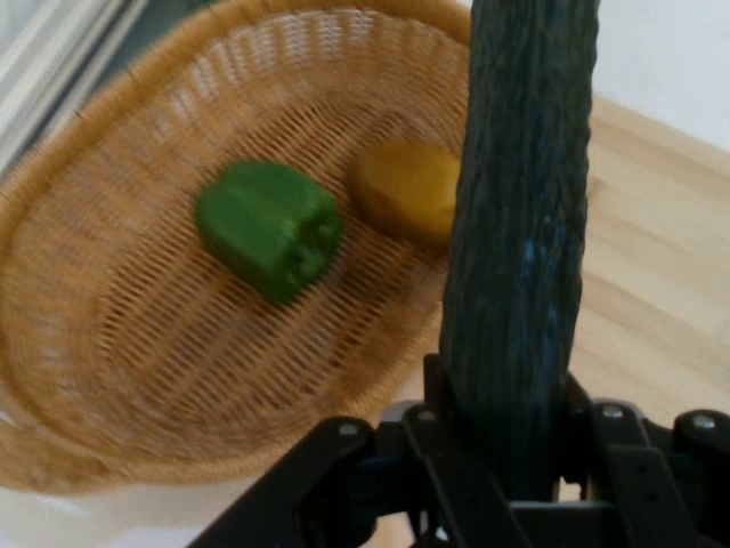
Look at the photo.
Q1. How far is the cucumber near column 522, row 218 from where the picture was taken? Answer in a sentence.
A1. Relative to the camera, the cucumber near column 522, row 218 sits at a depth of 14.3cm.

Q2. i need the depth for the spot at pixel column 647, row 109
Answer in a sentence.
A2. The distance from the camera to the spot at pixel column 647, row 109 is 48.5cm.

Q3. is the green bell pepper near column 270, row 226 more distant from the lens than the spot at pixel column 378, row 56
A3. no

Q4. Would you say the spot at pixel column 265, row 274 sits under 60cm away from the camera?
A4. yes

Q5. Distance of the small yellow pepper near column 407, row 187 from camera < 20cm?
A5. no

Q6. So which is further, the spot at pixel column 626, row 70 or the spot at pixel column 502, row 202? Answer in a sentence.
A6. Comparing the spot at pixel column 626, row 70 with the spot at pixel column 502, row 202, the object at greater depth is the spot at pixel column 626, row 70.

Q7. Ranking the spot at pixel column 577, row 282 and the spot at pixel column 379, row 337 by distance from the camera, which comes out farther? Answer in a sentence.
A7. For the spot at pixel column 577, row 282 versus the spot at pixel column 379, row 337, the deeper object is the spot at pixel column 379, row 337.

